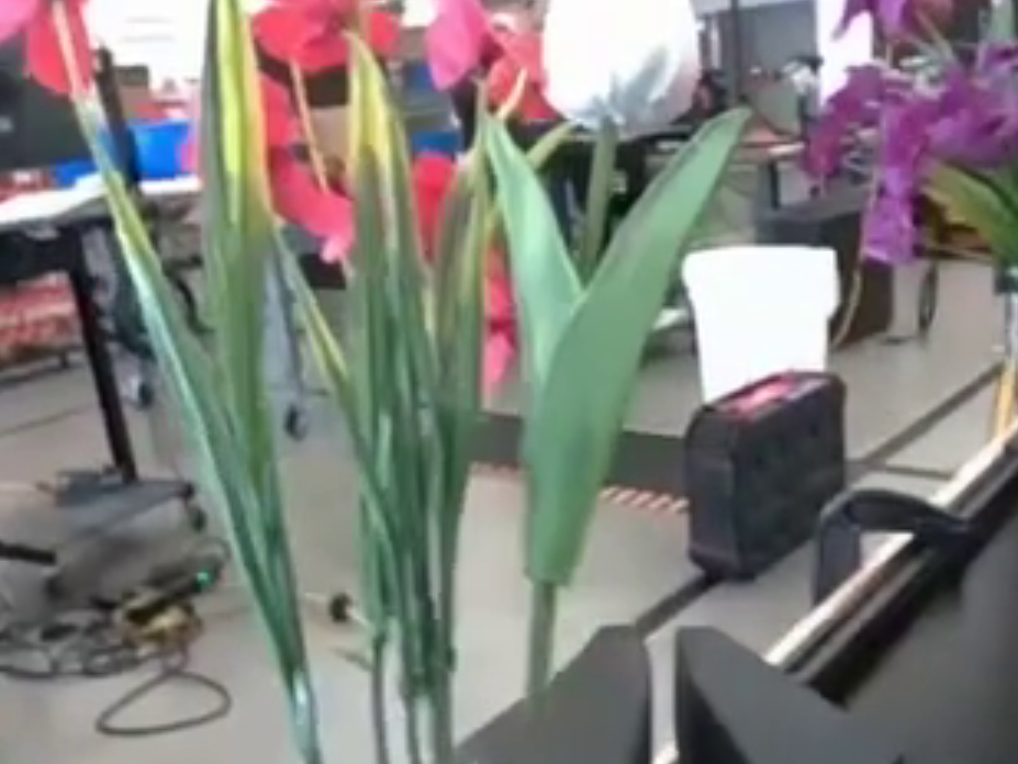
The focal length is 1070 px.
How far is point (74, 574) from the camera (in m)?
2.910
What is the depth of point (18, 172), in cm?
279.7
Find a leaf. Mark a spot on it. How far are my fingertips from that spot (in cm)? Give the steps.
Where the fingertips would meet: pixel (665, 670), depth ≈ 11.0 cm
Leaf: pixel (591, 380), depth ≈ 20.5 cm
Forward = object depth - fingertip depth = 20.5 - 11.0 = 9.5 cm
Right of the fingertips ≈ -0.5 cm
Down from the fingertips ≈ -3.9 cm
Straight-line distance = √(forward² + right² + down²) = √(9.5² + (-0.5)² + (-3.9)²) = 10.3 cm
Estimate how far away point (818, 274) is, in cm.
304.8
